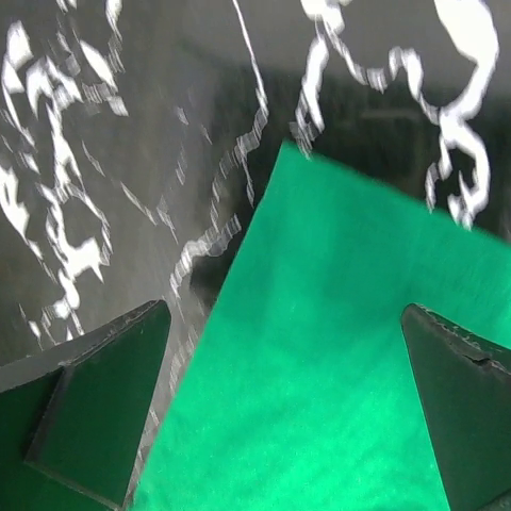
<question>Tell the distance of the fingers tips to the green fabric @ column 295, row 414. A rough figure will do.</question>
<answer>5 cm</answer>
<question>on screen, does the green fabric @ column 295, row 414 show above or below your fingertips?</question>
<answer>below</answer>
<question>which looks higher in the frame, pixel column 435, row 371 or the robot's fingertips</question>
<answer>the robot's fingertips</answer>
